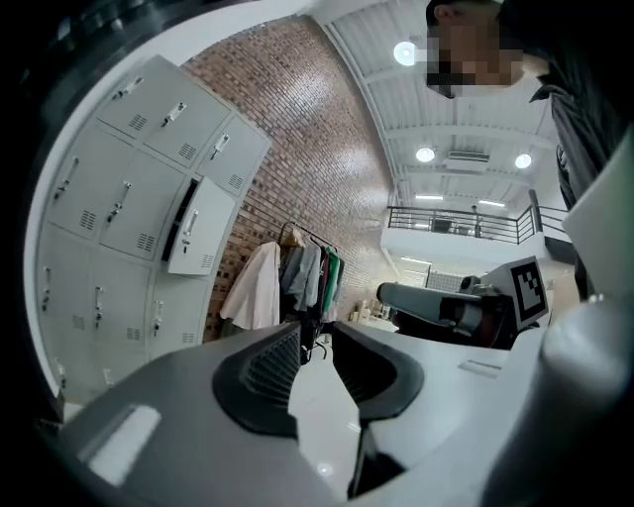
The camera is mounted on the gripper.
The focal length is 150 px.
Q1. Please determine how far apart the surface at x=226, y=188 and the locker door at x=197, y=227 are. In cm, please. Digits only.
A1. 27.6

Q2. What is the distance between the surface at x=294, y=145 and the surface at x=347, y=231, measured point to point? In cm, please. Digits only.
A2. 180.6

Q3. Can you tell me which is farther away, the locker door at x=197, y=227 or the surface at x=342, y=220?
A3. surface at x=342, y=220

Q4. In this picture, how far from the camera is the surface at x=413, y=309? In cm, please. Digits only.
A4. 12.2

